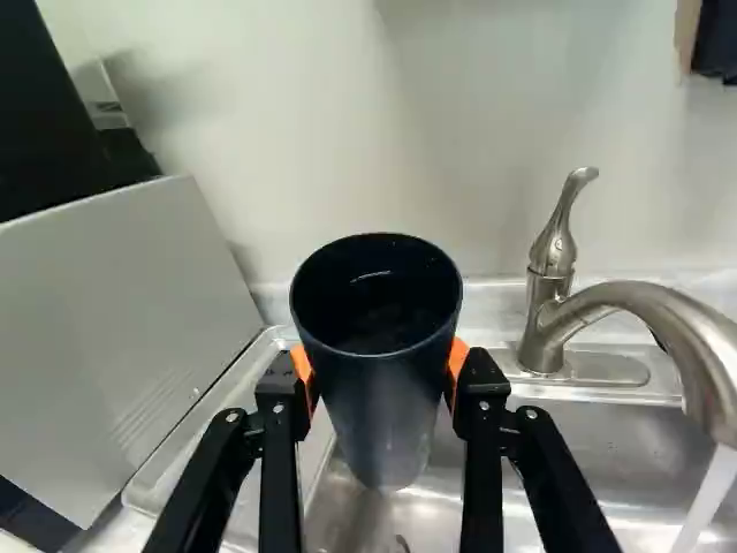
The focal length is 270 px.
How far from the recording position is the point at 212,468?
97 mm

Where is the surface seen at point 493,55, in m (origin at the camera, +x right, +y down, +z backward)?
(0.131, -0.267, -0.316)

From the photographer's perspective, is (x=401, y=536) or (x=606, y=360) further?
(x=401, y=536)

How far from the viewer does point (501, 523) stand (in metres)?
0.082

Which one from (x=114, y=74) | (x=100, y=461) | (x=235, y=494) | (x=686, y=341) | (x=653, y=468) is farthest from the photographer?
(x=114, y=74)

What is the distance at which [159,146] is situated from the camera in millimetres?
471

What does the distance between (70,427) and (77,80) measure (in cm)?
39.2

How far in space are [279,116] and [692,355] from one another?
50.4 cm

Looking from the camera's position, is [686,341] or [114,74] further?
[114,74]

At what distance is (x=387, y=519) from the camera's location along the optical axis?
42.7 cm

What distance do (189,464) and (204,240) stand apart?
0.402 metres

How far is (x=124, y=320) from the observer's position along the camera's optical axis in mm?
318

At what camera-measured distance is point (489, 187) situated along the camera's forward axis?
1.275ft

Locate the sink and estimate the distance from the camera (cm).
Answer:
(622, 451), 35.9 cm

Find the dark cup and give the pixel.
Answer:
[386, 398]

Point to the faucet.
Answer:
(645,302)

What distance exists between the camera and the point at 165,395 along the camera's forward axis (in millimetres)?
362

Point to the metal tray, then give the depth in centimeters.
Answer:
(185, 442), 37.6 centimeters

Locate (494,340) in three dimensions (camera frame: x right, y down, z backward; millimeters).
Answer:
(189, 89, -454)

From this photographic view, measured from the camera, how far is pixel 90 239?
28.7cm

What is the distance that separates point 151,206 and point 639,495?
2.538 ft
